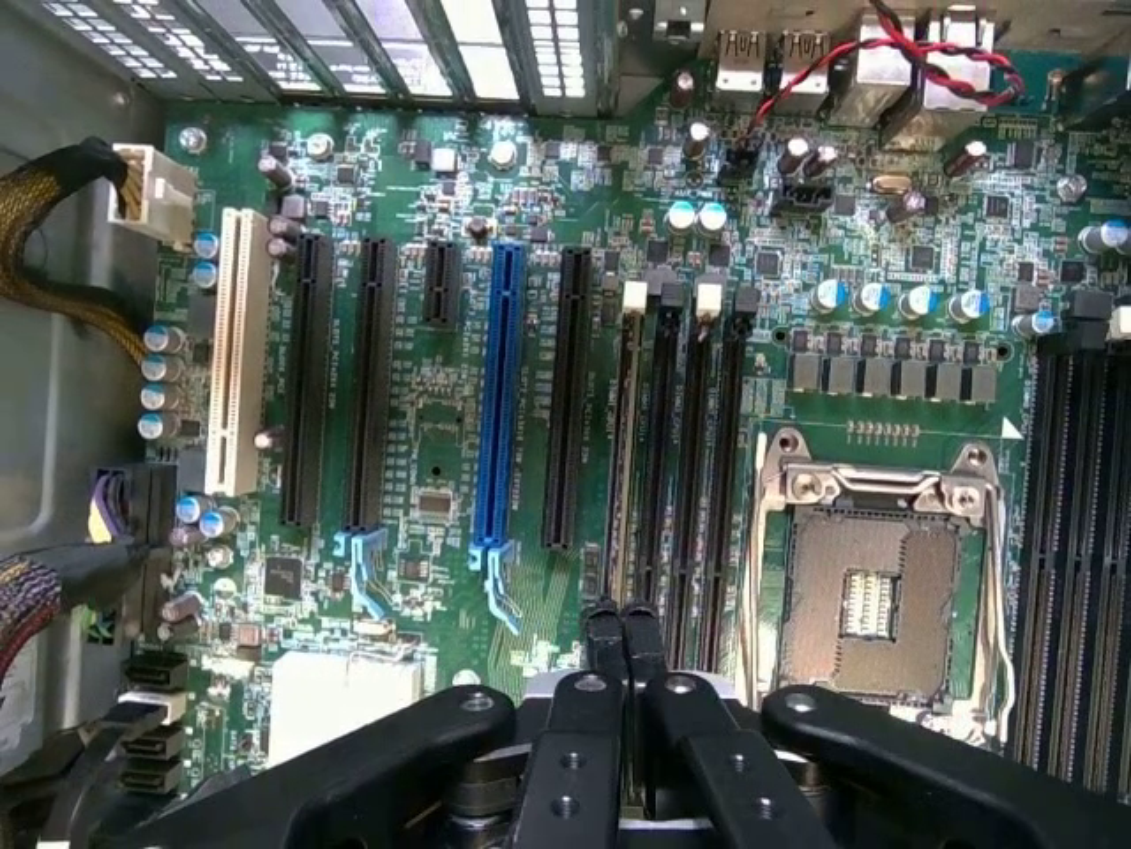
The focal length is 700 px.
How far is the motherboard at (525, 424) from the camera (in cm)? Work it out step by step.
Physical size ≈ 27.6 cm
Edges: (151, 444), (1033, 397)
Size in pixels = √((1033 - 151)² + (444 - 397)²) = 883 px
Depth = focal length · physical size / size in pixels = 700 · 27.6 / 883 = 21.9 cm
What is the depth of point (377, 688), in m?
0.21
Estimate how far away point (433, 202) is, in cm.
21.8
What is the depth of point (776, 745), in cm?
10.0
